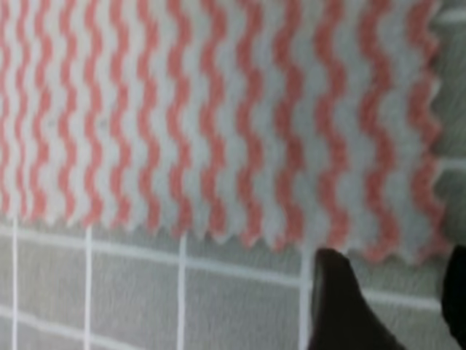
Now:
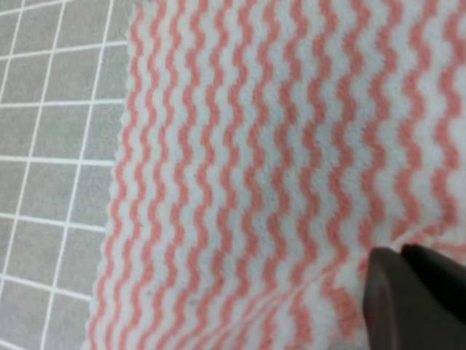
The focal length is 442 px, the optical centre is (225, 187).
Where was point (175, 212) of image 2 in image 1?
[62, 23]
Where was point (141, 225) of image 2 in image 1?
[29, 49]
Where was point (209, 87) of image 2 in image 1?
out of view
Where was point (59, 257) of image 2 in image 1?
out of view
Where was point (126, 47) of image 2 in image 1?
out of view
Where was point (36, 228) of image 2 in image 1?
out of view
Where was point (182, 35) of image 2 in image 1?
out of view
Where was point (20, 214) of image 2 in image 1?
out of view
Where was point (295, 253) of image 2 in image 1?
[201, 38]
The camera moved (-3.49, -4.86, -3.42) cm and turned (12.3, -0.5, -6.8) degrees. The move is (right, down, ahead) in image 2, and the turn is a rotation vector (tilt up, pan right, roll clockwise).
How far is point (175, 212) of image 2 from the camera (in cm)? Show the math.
Same point in image 1: (62, 23)
Lens distortion: small
With the camera's turn undone = (62, 23) rotated by (-12.3, 0.5, 6.8) degrees = (89, 108)
Disparity in y = 108 − 212 = -104 px
Pixels from centre = 108 − 187 = -79 px
Depth = (focal length × move down − pixels from centre × move ahead) / disparity = (442 × (-4.86) − (-79) × (-3.42)) / (-104) = (-2148.12 − 270.18) / (-104) = -2418.3 / (-104) = 23.3 cm
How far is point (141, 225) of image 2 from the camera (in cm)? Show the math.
Same point in image 1: (29, 49)
Lens distortion: small
With the camera's turn undone = (29, 49) rotated by (-12.3, 0.5, 6.8) degrees = (54, 128)
Disparity in y = 128 − 225 = -97 px
Pixels from centre = 128 − 187 = -59 px
Depth = (focal length × move down − pixels from centre × move ahead) / disparity = (442 × (-4.86) − (-59) × (-3.42)) / (-97) = (-2148.12 − 201.78) / (-97) = -2349.9 / (-97) = 24.2 cm
